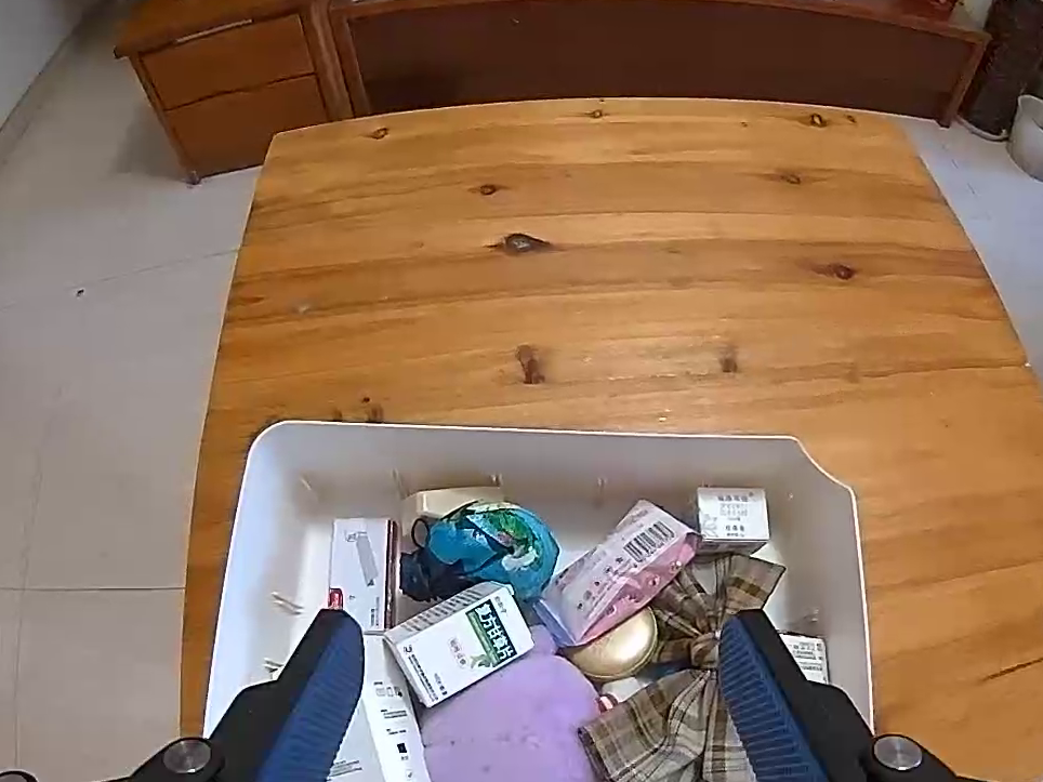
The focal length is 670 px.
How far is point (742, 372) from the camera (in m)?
0.420
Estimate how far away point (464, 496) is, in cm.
35.4
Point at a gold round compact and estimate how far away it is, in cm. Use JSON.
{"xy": [612, 648], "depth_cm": 32.5}
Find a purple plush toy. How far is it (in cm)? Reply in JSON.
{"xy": [512, 749], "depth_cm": 27.0}
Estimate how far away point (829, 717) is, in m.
0.087
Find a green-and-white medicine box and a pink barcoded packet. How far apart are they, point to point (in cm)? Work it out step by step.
Green-and-white medicine box: at (463, 644), depth ≈ 29.0 cm
Pink barcoded packet: at (621, 567), depth ≈ 32.1 cm
Gap across the image ≈ 8.0 cm
Depth gap = 32.1 − 29.0 = 3.1 cm
Total distance = √(gap across the image² + depth gap²) = √(8.0² + 3.1²) = 8.6 cm
